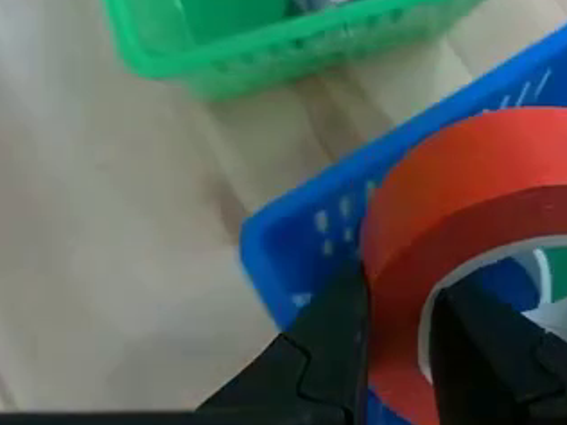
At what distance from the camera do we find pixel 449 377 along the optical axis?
3.28 inches

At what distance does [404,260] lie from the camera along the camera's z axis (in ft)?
0.285

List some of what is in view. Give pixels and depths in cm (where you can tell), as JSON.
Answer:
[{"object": "red tape roll", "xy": [551, 232], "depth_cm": 8.3}, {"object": "blue basket", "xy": [300, 239]}]

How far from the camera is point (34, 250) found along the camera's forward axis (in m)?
0.186

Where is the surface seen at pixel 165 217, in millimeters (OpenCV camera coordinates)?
(-36, 2, 187)

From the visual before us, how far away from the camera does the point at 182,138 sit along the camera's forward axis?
19.2 cm

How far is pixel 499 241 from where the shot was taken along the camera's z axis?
3.31 inches

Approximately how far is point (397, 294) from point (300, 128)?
10.9 cm

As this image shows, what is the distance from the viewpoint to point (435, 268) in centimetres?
8.7

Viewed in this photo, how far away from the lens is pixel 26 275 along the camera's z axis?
0.185m

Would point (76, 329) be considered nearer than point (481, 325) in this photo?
No

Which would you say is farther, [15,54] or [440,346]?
[15,54]

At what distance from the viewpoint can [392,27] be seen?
0.538ft

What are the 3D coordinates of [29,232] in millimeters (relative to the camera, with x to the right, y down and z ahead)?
(-76, 6, 187)

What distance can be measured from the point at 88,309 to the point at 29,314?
17 mm

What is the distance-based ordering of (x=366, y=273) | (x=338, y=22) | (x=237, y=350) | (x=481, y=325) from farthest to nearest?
1. (x=237, y=350)
2. (x=338, y=22)
3. (x=366, y=273)
4. (x=481, y=325)

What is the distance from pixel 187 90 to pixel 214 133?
0.056 ft
